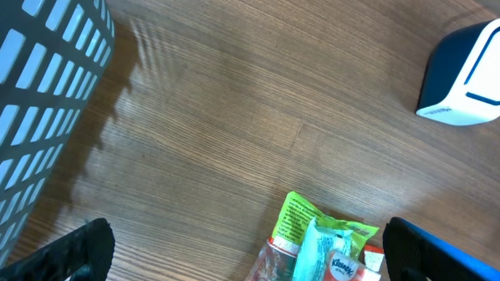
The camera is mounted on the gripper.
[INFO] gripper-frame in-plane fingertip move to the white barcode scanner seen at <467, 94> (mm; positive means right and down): [264, 26]
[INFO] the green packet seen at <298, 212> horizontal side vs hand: right
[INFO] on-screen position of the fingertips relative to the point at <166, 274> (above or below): above
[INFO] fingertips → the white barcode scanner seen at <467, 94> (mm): 362
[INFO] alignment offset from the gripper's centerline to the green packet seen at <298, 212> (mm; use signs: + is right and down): [59, 159]
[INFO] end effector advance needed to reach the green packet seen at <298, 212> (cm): 18.9
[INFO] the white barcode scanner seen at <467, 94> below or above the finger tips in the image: above
